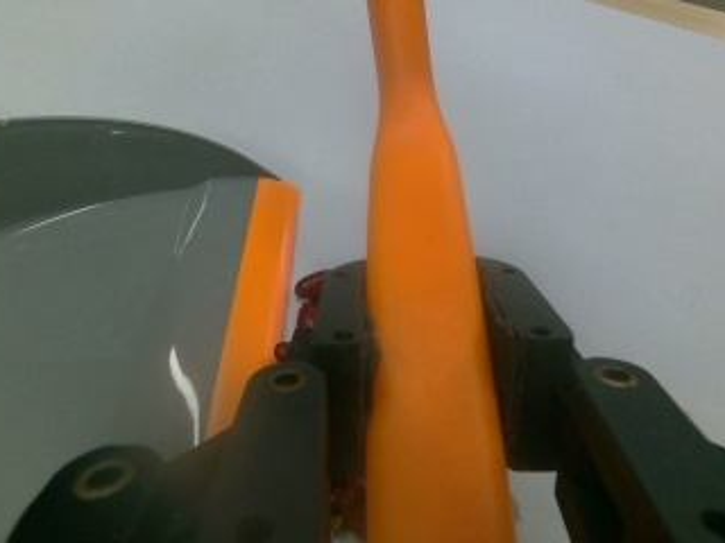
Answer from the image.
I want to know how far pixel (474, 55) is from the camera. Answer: That's 10.8 inches.
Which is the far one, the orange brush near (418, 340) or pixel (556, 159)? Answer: pixel (556, 159)
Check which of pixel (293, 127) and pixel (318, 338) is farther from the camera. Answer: It would be pixel (293, 127).
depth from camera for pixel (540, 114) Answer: That's 9.5 inches.
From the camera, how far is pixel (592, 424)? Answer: Roughly 2.5 inches from the viewpoint.
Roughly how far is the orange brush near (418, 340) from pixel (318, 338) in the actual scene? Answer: The distance is about 0.7 inches.
